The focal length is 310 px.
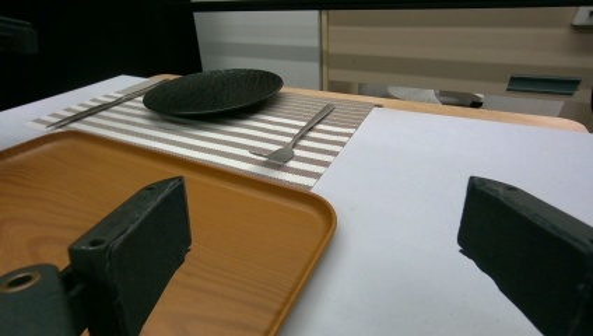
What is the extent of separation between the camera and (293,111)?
42.2 centimetres

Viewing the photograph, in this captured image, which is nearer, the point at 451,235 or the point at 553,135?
the point at 451,235

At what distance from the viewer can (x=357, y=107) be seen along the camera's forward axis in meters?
0.425

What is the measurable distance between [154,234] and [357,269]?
150 millimetres

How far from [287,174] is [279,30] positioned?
4.501 ft

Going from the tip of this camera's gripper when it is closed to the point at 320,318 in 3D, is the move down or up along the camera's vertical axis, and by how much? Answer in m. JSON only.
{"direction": "down", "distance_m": 0.077}

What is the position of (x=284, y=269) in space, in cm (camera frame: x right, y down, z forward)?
(-0.7, 6.5, 19.4)

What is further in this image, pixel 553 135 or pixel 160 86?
pixel 160 86

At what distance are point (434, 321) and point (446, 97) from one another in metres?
2.005

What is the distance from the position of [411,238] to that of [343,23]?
1359mm

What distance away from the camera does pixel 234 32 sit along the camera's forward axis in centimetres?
158.2

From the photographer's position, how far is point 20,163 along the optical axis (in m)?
0.330

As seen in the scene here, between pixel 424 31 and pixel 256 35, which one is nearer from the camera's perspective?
pixel 424 31

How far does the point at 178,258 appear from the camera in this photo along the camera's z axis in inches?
3.32

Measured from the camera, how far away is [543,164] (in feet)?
0.927

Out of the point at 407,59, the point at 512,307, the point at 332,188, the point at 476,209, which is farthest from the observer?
the point at 407,59

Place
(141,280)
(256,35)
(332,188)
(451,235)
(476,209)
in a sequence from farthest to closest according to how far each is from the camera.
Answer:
1. (256,35)
2. (332,188)
3. (451,235)
4. (476,209)
5. (141,280)

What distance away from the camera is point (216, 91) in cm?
49.0

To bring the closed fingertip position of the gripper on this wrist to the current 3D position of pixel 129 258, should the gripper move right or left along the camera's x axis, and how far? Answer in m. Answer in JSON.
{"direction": "left", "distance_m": 0.043}

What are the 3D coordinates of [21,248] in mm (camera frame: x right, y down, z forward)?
(-198, 59, 218)

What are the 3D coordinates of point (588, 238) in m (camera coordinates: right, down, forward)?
(0.061, 0.015, 0.063)

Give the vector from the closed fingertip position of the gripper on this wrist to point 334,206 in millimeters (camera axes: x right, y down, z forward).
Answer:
(23, 25, 135)

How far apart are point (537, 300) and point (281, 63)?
1.605 m

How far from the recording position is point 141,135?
38.2cm

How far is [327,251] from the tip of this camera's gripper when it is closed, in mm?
109

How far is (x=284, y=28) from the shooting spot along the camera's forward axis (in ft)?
4.818

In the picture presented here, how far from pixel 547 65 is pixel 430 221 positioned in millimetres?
1291
